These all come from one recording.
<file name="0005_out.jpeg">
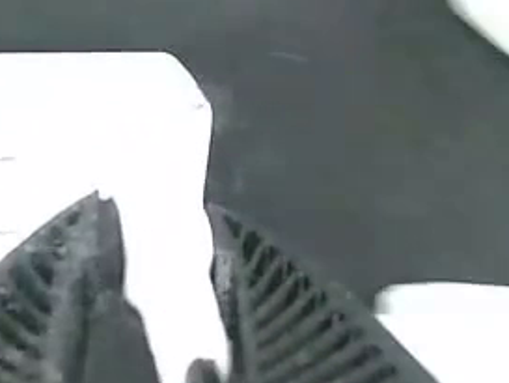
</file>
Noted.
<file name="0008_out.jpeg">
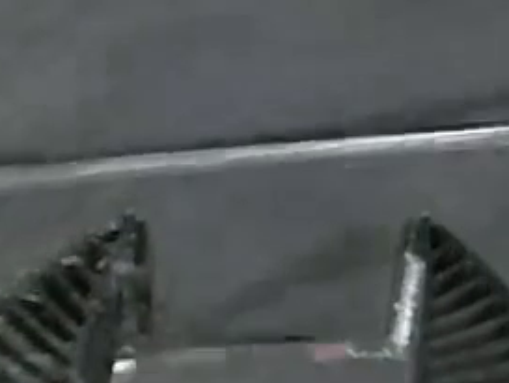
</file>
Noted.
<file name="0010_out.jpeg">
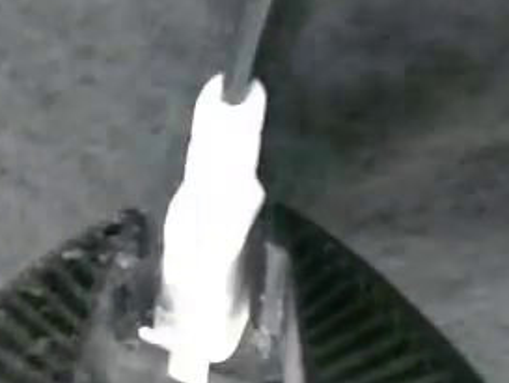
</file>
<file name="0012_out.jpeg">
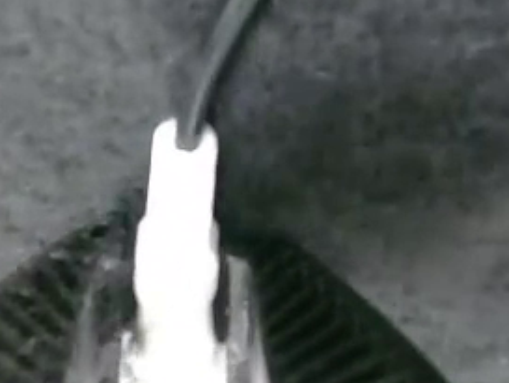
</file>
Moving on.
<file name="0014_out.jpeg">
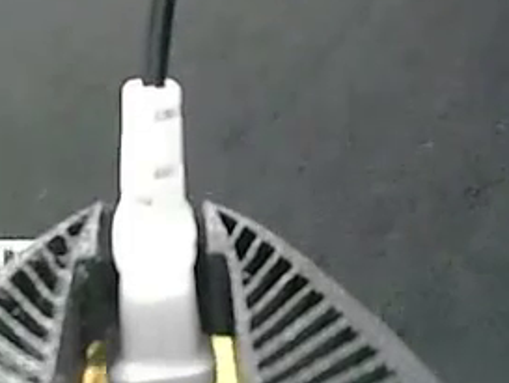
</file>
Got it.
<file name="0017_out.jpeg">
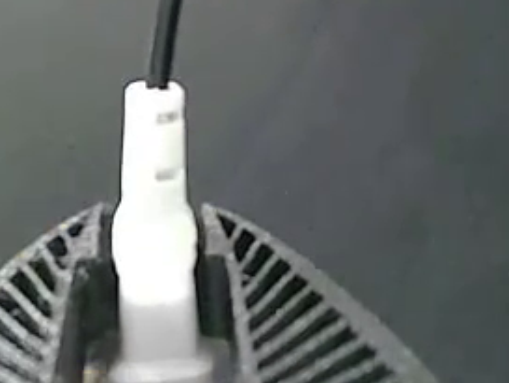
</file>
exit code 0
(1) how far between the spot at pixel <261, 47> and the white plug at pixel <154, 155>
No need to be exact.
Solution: about 320mm
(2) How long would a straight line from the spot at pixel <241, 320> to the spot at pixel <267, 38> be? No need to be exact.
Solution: about 347mm
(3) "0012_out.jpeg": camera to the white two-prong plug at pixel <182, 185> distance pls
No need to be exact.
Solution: about 110mm
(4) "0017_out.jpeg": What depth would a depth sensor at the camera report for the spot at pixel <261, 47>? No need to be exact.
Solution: about 440mm
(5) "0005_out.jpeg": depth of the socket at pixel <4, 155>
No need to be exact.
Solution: about 143mm
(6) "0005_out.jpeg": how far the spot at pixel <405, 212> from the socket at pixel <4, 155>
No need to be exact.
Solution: about 90mm
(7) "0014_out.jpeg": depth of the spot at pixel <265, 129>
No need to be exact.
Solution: about 366mm
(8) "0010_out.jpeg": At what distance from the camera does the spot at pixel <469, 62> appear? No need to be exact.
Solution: about 102mm
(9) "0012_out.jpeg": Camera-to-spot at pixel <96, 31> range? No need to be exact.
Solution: about 97mm
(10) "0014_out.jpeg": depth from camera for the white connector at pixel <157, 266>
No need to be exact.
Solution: about 123mm
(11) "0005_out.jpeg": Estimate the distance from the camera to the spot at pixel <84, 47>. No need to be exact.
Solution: about 155mm
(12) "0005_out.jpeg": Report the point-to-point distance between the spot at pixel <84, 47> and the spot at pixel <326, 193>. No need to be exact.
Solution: about 60mm
